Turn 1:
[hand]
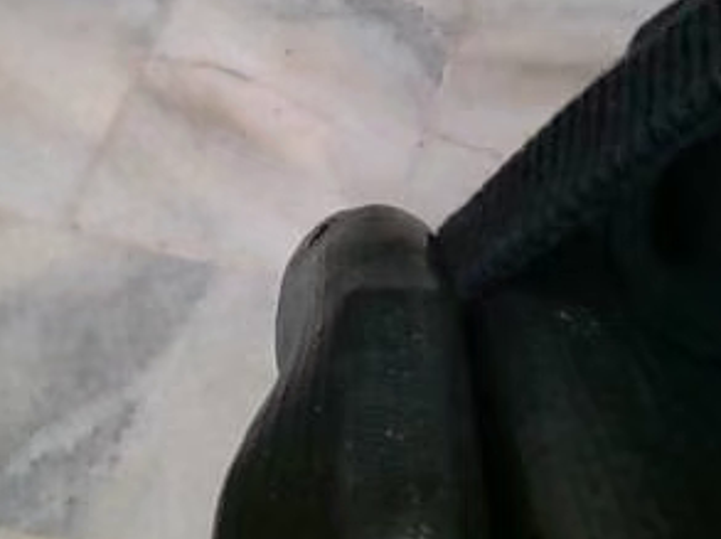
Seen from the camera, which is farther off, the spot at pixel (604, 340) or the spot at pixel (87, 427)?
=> The spot at pixel (87, 427)
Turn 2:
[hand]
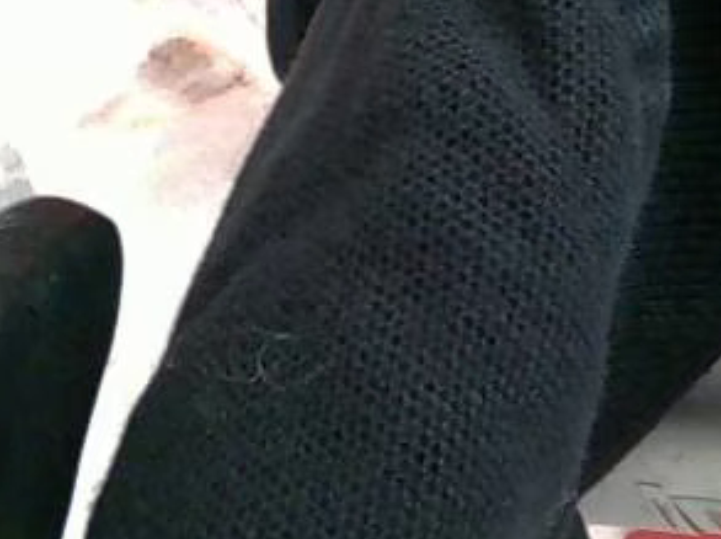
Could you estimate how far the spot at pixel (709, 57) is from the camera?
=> 78 millimeters
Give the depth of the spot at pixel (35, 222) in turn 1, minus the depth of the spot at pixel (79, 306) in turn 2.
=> 733 millimeters
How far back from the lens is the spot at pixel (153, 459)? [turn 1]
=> 754 millimeters
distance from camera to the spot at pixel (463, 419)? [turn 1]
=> 64 millimeters
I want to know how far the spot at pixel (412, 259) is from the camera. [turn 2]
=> 66 millimeters
